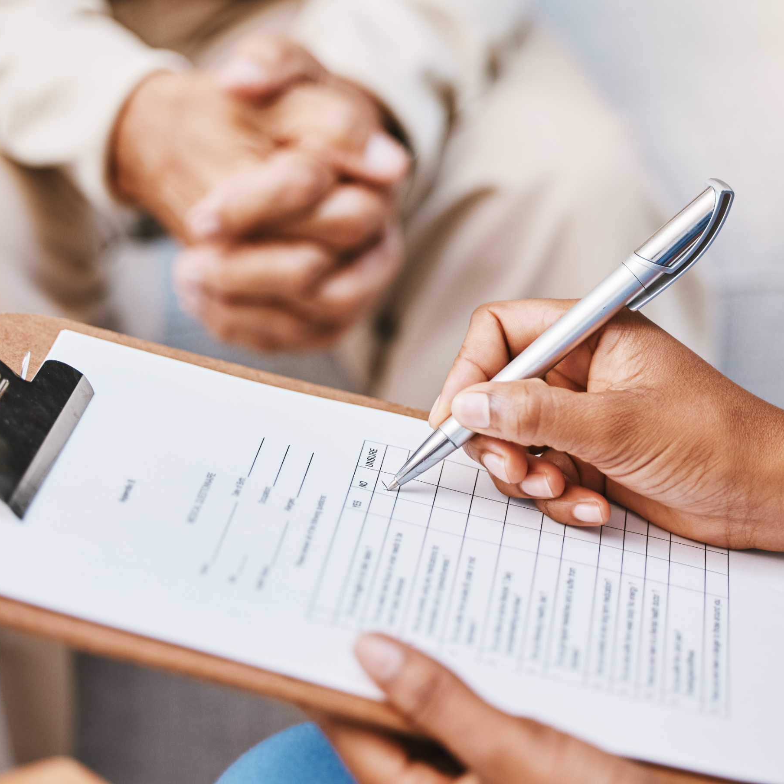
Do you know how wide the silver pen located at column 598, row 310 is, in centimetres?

1.0 centimetres.

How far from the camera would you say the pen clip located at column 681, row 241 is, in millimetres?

287 millimetres.

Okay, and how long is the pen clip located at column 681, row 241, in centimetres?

4.7 centimetres.

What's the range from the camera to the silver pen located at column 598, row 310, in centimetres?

29.2 centimetres.

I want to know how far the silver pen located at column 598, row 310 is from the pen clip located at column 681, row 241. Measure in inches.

1.2 inches.

